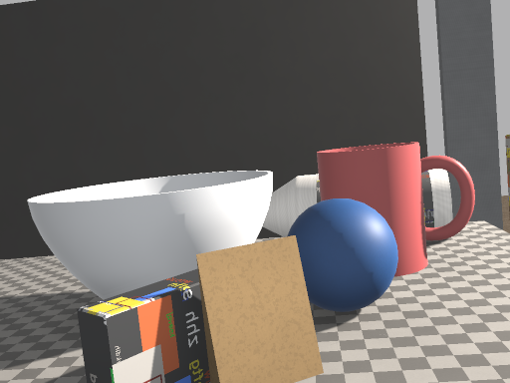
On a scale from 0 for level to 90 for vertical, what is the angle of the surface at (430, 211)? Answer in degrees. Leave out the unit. 83
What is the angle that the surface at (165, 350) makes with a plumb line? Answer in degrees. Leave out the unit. 0
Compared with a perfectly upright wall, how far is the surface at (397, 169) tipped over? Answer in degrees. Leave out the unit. 0
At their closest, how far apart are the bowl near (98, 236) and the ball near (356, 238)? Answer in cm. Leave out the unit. 2
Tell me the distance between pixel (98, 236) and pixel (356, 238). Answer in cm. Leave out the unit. 14
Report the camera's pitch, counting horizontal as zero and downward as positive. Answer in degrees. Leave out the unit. 6
